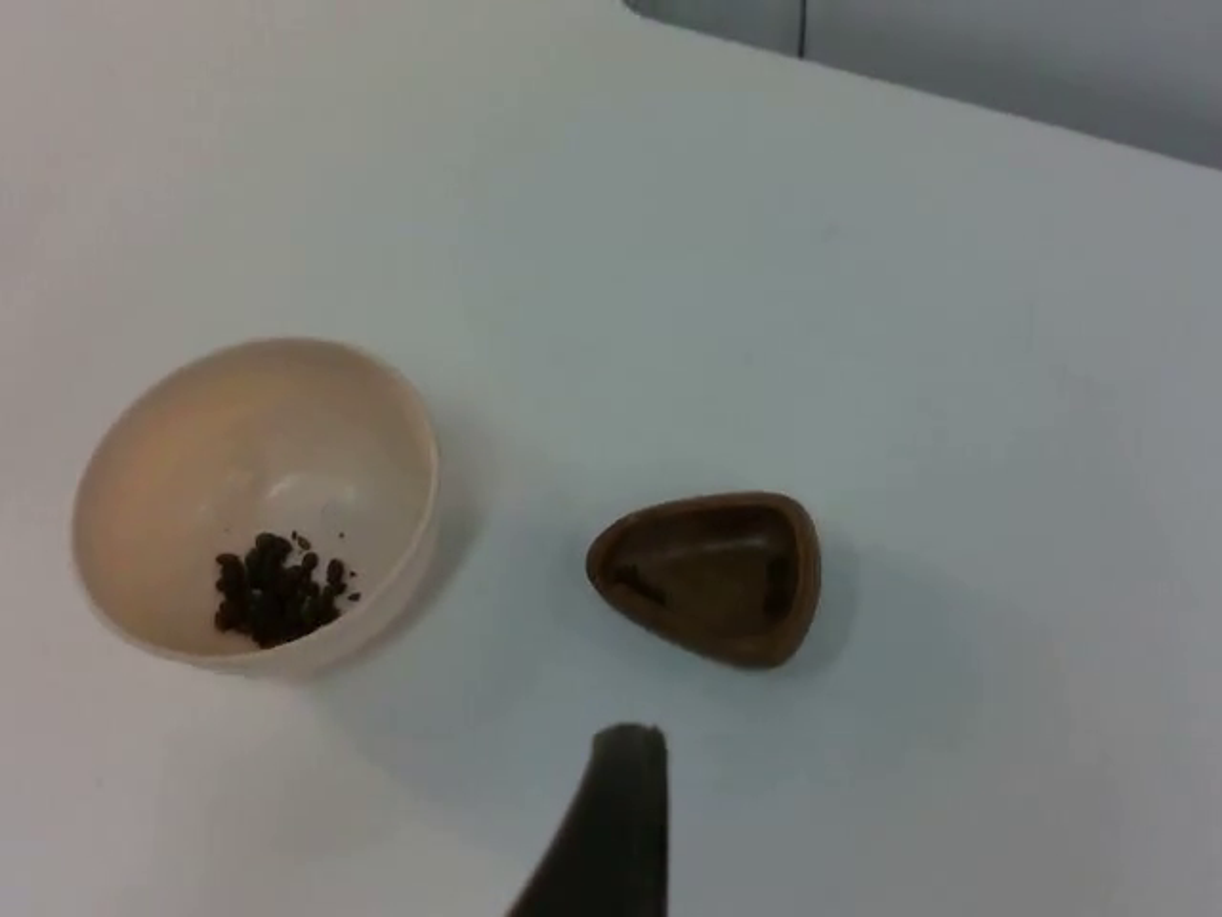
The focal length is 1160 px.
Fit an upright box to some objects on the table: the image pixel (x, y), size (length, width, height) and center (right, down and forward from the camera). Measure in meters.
- brown wooden bowl: [732, 579], [0.092, 0.071, 0.027], [0.041, 0.046, 0.479] m
- beige bowl: [329, 442], [0.143, 0.139, 0.068], [-0.133, 0.030, 0.486] m

